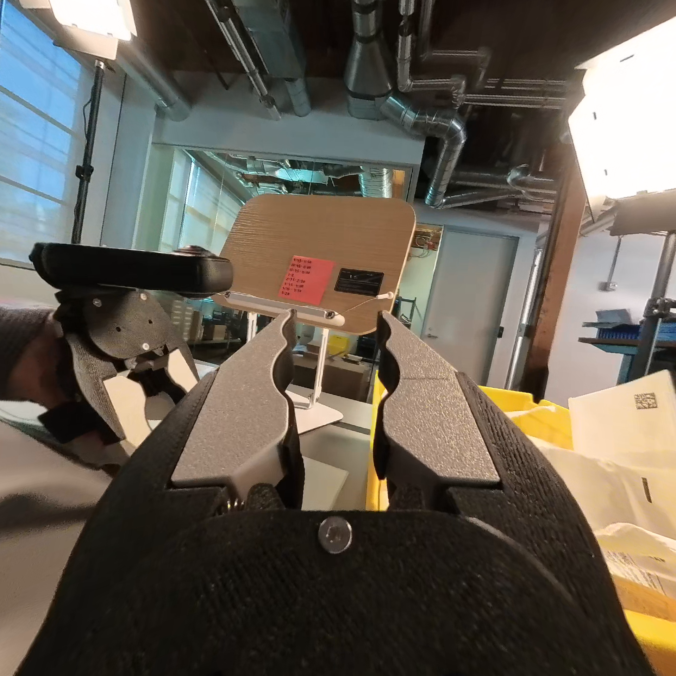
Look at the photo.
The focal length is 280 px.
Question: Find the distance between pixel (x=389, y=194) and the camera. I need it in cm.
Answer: 425.0cm.

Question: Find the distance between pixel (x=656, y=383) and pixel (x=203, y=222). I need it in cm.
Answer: About 548.6cm, straight-line.

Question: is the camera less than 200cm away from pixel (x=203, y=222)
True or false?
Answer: False

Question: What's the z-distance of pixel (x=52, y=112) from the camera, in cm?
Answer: Looks like 259.2cm.

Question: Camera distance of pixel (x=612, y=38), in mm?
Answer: About 2102mm.

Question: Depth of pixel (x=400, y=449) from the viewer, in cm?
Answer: About 6.9cm.

